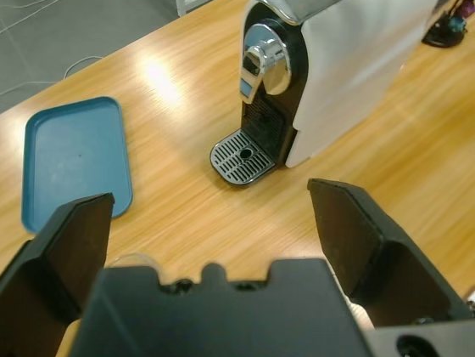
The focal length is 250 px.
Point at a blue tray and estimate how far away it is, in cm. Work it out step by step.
Pixel: (76, 156)
Edges: (23, 171), (127, 156)
Size in pixels = √((127 - 23)² + (171 - 156)²) = 105 px
Real size ≈ 17.3 cm
Distance = focal length × real size / size in pixels = 250 × 17.3 / 105 = 41.2 cm
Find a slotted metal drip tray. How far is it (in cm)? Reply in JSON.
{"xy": [238, 159], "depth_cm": 37.8}
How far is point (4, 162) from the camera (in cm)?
43.2
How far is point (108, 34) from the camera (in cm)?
170.4
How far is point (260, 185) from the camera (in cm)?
38.7
